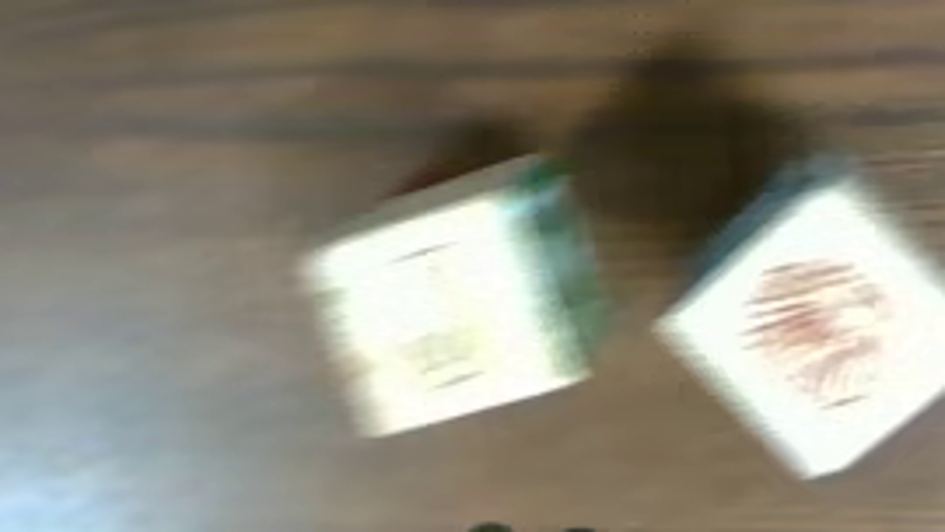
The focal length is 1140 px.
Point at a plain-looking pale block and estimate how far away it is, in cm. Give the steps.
Location: (824, 327)
Edge pixels: (727, 404), (913, 239)
Span in the image = √((913 − 727)² + (404 − 239)²) = 249 px
Actual span ≈ 3.3 cm
Depth = focal length × actual span ÷ span in the image = 1140 × 3.3 ÷ 249 = 15.1 cm
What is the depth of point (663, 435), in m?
0.188
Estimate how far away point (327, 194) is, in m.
0.193
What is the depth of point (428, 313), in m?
0.160
